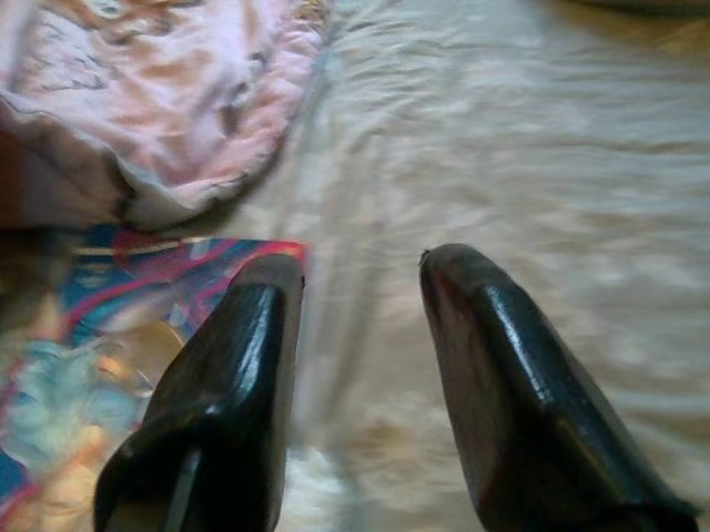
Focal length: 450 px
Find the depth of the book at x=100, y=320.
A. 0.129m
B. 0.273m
B
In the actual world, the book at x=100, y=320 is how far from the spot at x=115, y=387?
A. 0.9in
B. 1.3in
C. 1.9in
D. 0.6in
C
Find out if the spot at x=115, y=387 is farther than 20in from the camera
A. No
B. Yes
A
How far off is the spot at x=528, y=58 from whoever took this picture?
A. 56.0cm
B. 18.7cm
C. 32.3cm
A
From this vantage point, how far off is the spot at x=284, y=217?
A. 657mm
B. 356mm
B
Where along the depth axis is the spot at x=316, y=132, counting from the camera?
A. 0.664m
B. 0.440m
B
